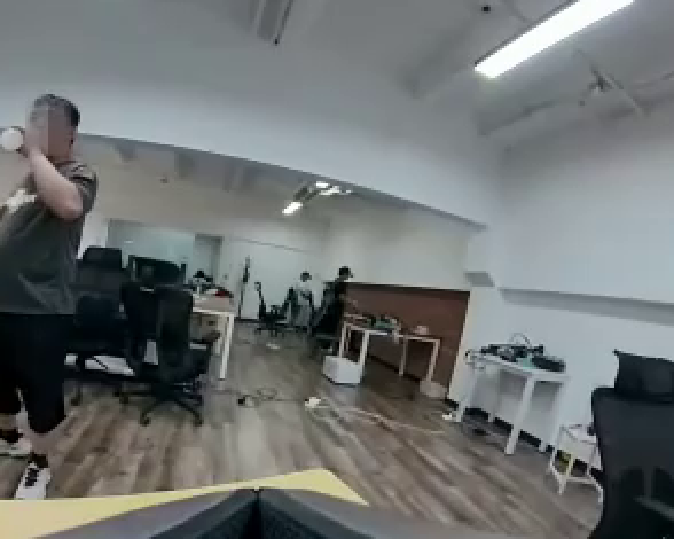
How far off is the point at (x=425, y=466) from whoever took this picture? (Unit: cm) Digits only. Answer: 226.5
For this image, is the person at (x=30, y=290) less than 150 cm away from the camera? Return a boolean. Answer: true
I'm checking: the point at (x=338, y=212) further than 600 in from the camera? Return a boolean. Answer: false
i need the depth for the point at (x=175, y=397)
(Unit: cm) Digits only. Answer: 222.9
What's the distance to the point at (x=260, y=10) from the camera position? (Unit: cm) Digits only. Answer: 275.6
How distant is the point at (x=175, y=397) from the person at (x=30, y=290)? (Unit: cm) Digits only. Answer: 161.6
